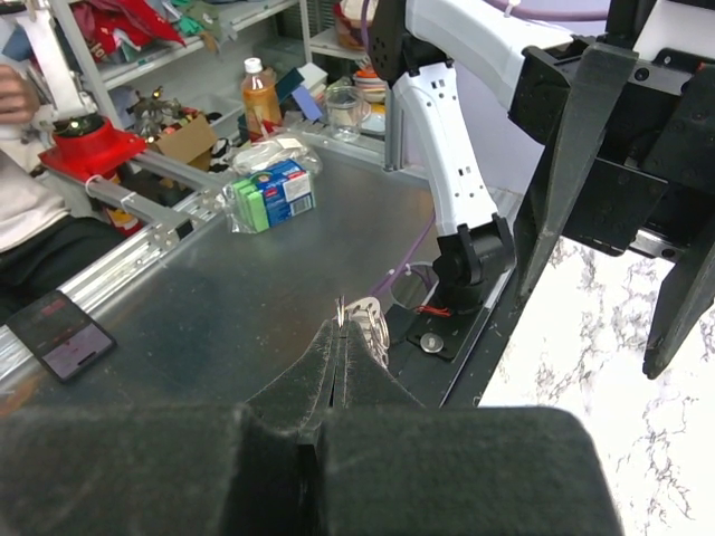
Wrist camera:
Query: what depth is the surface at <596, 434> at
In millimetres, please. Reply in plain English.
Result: The distance between the lens and the surface at <596, 434> is 494 millimetres.
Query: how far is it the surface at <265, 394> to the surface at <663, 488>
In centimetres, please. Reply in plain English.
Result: Going straight from the surface at <265, 394> to the surface at <663, 488> covers 53.6 centimetres.
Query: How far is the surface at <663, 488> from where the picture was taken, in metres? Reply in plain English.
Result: The camera sees the surface at <663, 488> at a depth of 0.452 metres.
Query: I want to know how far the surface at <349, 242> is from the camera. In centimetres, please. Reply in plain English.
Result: Relative to the camera, the surface at <349, 242> sits at a depth of 73.3 centimetres.
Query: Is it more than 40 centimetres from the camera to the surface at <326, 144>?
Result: Yes.
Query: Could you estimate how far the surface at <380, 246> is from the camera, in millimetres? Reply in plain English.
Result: The surface at <380, 246> sits 723 millimetres from the camera.
